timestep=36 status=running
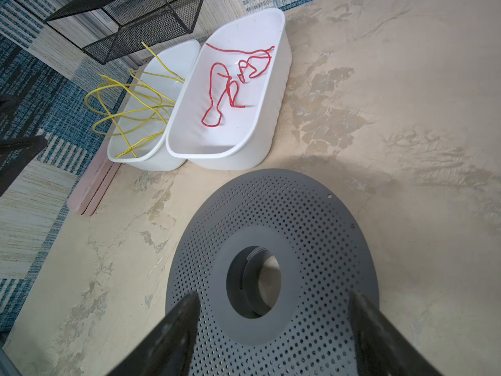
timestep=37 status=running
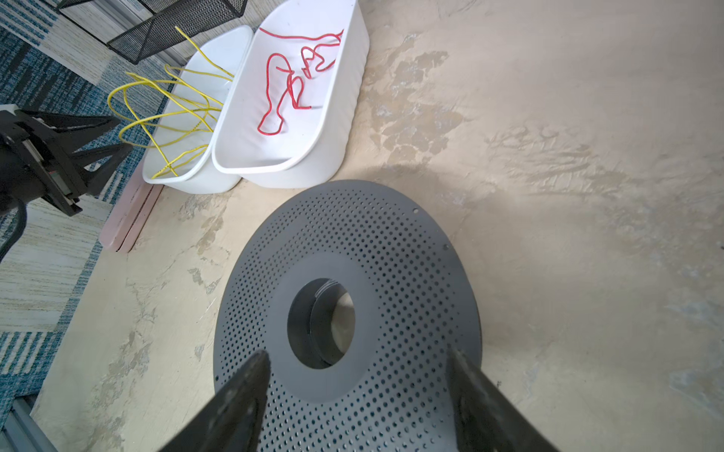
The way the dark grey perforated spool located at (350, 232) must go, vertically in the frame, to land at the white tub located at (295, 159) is up.
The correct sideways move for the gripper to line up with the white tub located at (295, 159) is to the left.
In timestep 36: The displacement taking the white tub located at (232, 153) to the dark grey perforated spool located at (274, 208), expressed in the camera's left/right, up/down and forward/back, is 2.0 inches to the right, 2.2 inches down and 2.1 inches back.
